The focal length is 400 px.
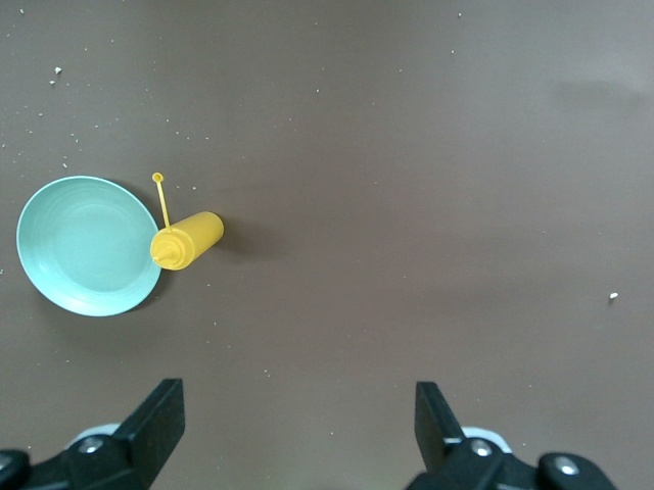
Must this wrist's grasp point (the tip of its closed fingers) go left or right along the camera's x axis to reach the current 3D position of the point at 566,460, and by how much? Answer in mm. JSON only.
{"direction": "right", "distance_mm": 69}

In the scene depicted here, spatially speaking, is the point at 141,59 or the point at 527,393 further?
the point at 527,393

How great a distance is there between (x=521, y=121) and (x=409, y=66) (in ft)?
0.57

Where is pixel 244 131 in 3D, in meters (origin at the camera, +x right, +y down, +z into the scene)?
(-0.115, -0.157, 0.536)

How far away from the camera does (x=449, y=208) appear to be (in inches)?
22.20

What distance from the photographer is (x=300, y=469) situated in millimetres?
649

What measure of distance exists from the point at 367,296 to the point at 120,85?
447 millimetres

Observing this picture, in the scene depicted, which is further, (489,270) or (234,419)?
(234,419)

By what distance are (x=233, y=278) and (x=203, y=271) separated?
0.04 m

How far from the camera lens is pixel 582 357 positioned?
0.62 metres

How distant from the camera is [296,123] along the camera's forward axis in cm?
53.5

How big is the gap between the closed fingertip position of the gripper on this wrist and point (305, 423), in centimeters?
51.9

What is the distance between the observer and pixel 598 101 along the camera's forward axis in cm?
53.7

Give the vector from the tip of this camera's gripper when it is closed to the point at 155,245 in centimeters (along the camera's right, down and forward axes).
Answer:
(-17.2, -6.1, 25.0)

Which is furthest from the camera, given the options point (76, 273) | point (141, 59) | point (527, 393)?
point (527, 393)

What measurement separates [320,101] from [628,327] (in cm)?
58.0

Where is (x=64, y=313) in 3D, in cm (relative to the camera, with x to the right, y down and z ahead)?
(-39.6, 10.1, 58.6)

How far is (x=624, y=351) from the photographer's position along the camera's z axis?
2.021ft

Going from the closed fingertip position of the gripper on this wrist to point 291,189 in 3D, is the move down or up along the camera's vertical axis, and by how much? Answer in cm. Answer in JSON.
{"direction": "up", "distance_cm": 14.0}

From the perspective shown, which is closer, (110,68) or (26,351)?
(110,68)

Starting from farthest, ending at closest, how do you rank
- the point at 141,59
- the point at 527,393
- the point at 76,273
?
the point at 527,393 > the point at 76,273 > the point at 141,59

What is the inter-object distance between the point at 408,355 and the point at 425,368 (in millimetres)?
35

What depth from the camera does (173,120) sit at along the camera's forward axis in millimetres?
532

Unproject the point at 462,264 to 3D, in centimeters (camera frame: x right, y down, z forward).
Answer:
(19.6, 2.7, 58.2)

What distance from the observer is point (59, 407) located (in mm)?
618

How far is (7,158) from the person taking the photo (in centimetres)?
53.8

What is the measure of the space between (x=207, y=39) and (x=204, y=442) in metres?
0.60
